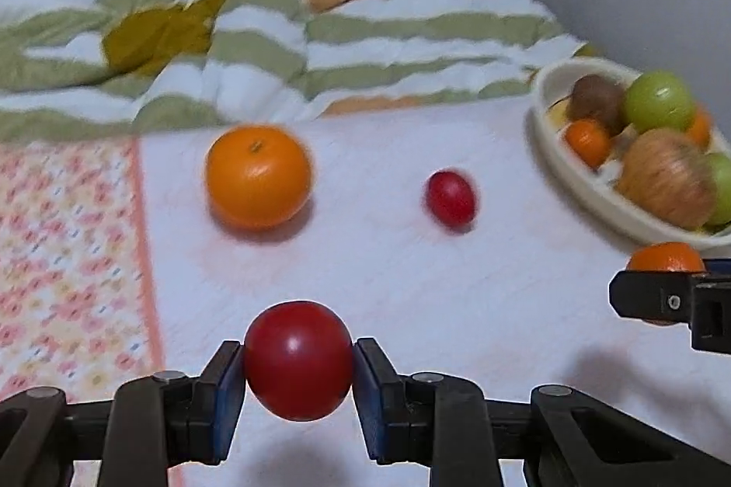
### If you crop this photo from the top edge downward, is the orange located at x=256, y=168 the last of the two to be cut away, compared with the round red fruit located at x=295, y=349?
no

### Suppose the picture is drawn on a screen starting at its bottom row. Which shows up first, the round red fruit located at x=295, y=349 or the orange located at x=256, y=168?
the round red fruit

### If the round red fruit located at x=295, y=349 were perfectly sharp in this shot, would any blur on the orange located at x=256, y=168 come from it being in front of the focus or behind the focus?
behind the focus

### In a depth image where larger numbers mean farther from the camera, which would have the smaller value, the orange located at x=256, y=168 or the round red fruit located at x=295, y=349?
the round red fruit

